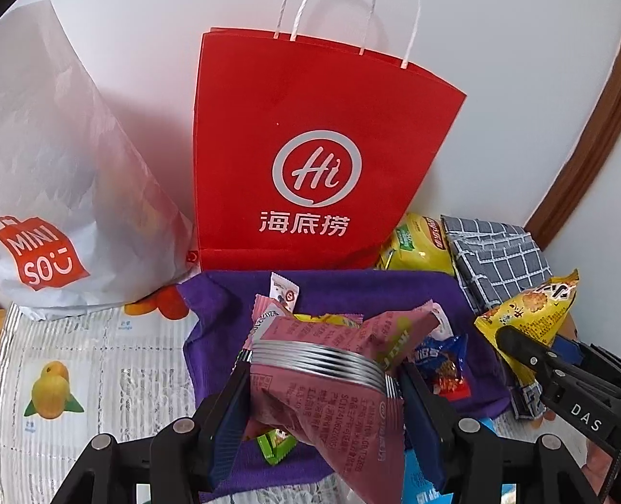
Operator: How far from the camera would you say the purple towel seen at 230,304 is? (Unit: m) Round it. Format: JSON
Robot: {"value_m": 0.29}
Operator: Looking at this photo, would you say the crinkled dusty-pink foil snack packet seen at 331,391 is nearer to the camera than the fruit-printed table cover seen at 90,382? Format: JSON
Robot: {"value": true}
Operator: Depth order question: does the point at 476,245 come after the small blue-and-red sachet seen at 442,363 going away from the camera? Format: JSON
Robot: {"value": true}
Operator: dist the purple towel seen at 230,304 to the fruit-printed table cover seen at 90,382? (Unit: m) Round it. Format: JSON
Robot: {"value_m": 0.18}
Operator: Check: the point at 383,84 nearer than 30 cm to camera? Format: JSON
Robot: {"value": true}
